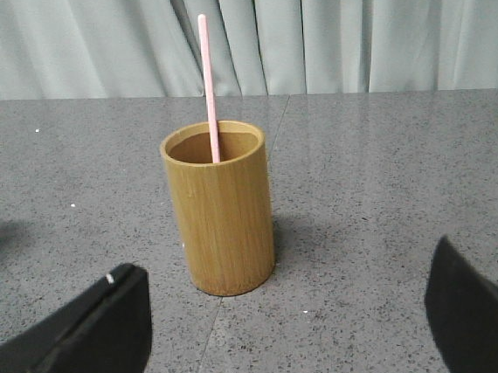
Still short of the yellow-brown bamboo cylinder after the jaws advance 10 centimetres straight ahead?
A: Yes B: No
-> A
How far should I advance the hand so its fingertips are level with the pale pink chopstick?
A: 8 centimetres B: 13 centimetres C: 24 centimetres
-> C
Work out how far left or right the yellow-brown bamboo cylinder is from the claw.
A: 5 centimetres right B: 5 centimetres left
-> B
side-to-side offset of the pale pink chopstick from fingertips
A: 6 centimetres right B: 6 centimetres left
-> B
